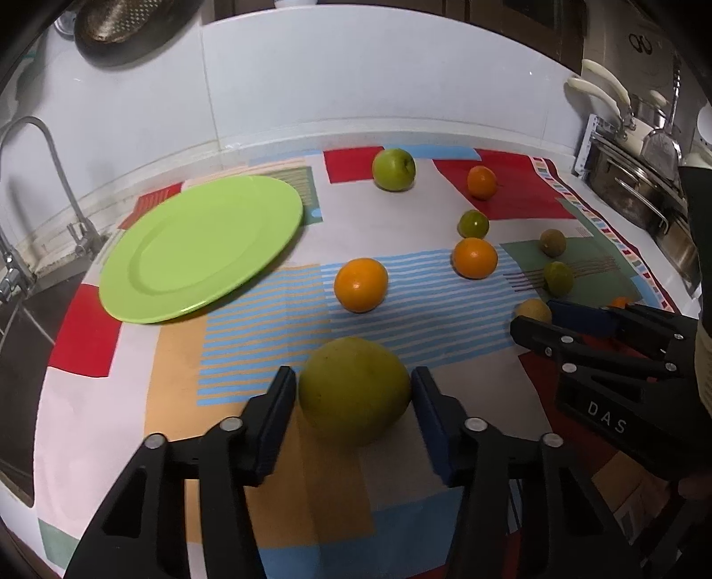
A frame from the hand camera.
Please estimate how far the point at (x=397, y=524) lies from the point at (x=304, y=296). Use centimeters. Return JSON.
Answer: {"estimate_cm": 15}
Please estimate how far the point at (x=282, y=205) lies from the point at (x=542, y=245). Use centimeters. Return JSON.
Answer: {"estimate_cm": 26}
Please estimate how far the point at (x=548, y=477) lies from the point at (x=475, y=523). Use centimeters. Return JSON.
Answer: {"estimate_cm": 3}
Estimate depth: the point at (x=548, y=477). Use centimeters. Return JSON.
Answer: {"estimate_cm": 5}
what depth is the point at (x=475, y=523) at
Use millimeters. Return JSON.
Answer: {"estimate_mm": 40}
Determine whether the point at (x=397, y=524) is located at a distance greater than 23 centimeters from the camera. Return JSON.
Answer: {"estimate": false}
